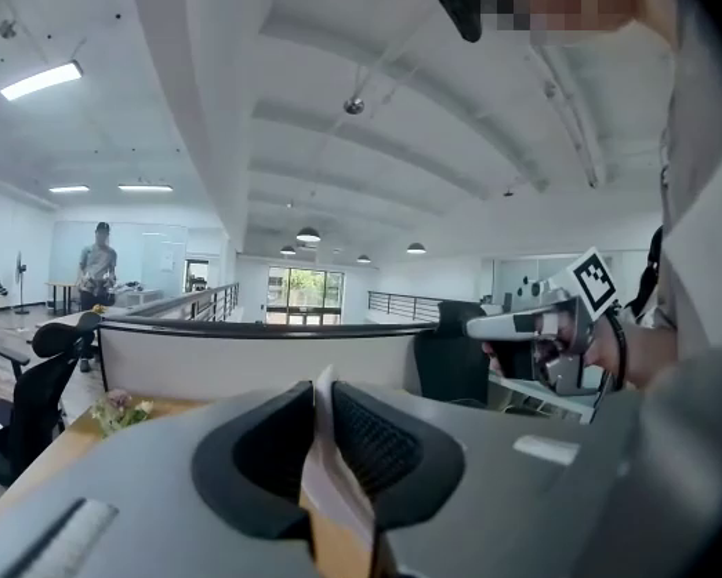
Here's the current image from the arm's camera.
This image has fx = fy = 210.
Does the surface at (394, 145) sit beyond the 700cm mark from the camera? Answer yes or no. No.
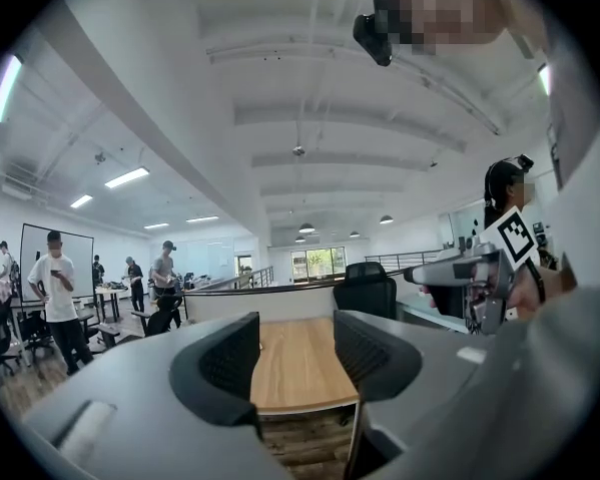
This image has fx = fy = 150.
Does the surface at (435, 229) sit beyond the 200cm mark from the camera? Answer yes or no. Yes.
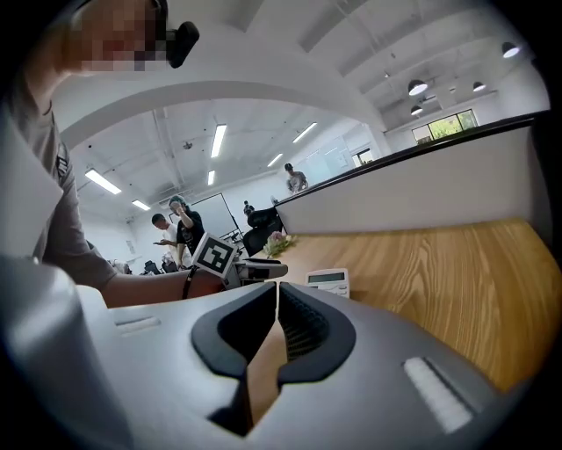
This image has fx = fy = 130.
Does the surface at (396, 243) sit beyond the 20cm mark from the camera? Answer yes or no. Yes.
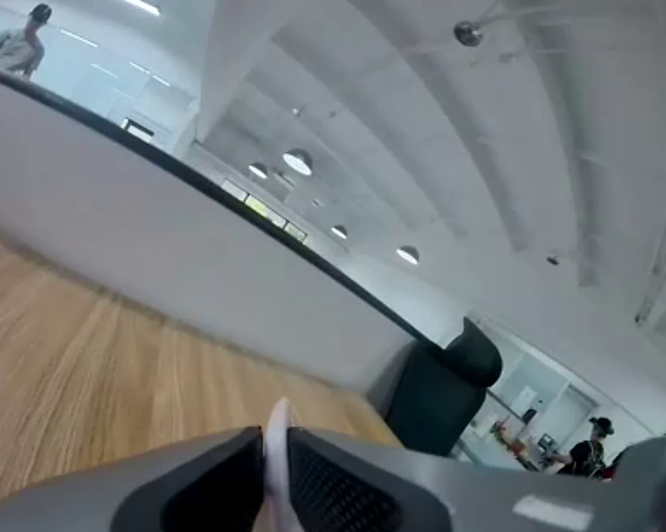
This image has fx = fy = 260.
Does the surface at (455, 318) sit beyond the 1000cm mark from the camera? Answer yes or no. No.
